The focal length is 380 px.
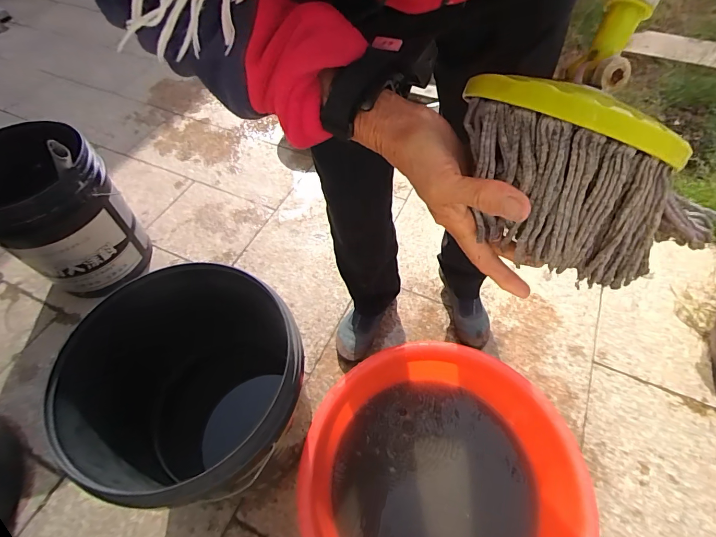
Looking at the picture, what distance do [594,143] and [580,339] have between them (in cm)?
83.9

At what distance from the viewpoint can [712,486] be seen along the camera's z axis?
0.723 m

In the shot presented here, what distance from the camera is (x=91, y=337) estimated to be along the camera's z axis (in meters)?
0.521

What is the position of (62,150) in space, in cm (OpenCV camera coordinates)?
(-56.9, -22.6, 72.3)

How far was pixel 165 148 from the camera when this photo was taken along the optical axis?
134.5cm

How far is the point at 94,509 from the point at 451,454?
2.150 ft

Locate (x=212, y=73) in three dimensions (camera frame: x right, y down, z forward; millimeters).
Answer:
(-109, -146, 282)

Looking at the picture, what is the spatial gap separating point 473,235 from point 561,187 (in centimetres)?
6.6

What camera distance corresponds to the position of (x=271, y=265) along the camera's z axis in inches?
42.40

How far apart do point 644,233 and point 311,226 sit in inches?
37.94

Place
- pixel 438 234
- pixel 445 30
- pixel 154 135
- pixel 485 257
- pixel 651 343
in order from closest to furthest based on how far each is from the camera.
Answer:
pixel 485 257
pixel 445 30
pixel 651 343
pixel 438 234
pixel 154 135

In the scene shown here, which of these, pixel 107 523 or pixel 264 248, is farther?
pixel 264 248

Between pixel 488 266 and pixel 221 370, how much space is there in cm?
73.2

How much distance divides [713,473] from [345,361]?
763 mm

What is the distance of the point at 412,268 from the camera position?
3.489 ft

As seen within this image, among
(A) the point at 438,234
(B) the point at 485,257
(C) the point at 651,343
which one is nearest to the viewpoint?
(B) the point at 485,257

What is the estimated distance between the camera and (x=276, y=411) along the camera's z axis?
1.536 feet

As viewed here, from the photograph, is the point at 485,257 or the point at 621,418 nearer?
the point at 485,257

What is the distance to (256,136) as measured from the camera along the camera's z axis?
1399 millimetres

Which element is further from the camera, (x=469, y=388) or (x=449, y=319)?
(x=449, y=319)

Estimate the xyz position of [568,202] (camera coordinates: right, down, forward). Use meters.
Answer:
(0.140, -0.044, 0.251)

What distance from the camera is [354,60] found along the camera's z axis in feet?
0.878

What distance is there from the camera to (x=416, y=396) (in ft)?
2.621
